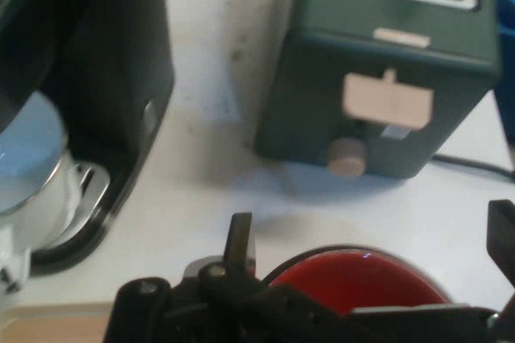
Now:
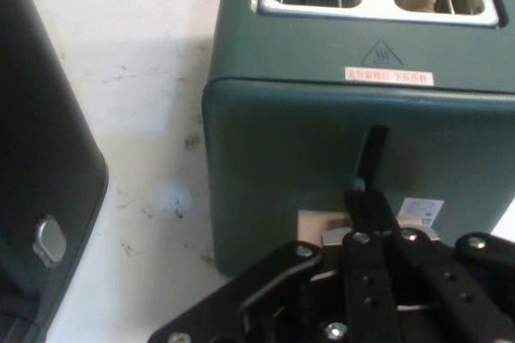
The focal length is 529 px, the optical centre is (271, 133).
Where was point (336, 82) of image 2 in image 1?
[368, 38]
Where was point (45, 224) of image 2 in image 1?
[148, 105]
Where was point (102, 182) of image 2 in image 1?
[172, 79]
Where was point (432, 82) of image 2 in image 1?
[427, 45]
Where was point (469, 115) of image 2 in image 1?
[446, 67]
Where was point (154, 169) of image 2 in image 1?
[208, 74]
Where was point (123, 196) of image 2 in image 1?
[185, 91]
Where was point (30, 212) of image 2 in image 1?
[142, 95]
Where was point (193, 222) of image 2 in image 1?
[237, 116]
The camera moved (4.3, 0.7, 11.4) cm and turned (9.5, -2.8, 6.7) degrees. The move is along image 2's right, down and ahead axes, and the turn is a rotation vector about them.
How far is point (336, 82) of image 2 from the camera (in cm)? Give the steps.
In image 1: (368, 38)
Lens distortion: small
With the camera's turn undone = (368, 38) rotated by (-9.5, 2.8, -6.7) degrees = (386, 114)
Parallax in x = 386 − 336 = 50 px
Pixels from centre = 386 − 271 = 115 px
Depth = (focal length × move right − pixels from centre × move ahead) ÷ parallax = (529 × 4.3 − 115 × 11.4) ÷ 50 = (2274.7 − 1311) ÷ 50 = 963.7 ÷ 50 = 19.3 cm
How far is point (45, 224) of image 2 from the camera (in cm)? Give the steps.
In image 1: (148, 105)
Lens distortion: small
With the camera's turn undone = (148, 105) rotated by (-9.5, 2.8, -6.7) degrees = (177, 206)
Parallax in x = 177 − 45 = 132 px
Pixels from centre = 177 − 271 = -94 px
Depth = (focal length × move right − pixels from centre × move ahead) ÷ parallax = (529 × 4.3 − (-94) × 11.4) ÷ 132 = (2274.7 − (-1071.6)) ÷ 132 = 3346.3 ÷ 132 = 25.4 cm
